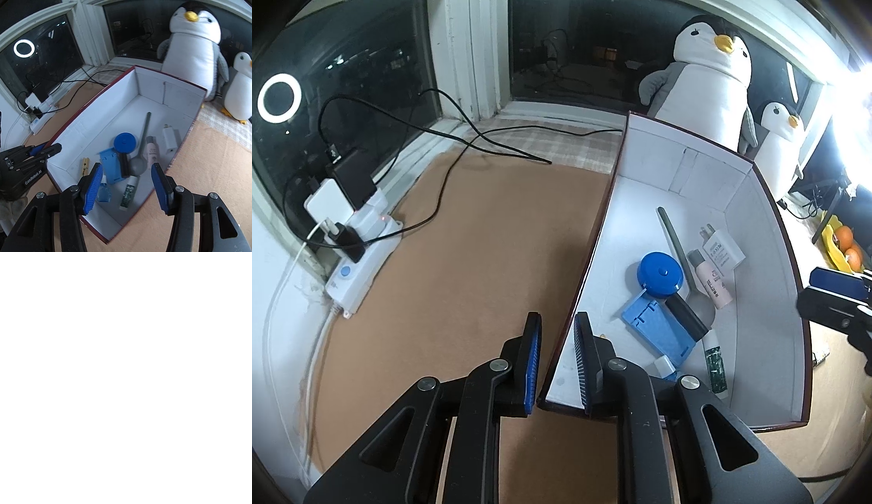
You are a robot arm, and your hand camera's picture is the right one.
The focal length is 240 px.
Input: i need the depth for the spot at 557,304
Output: 21.3 cm
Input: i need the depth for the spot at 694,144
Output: 24.2 cm
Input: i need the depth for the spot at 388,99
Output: 24.0 cm
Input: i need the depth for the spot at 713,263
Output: 24.3 cm
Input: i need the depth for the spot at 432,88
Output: 31.8 cm
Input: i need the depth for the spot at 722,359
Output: 18.1 cm
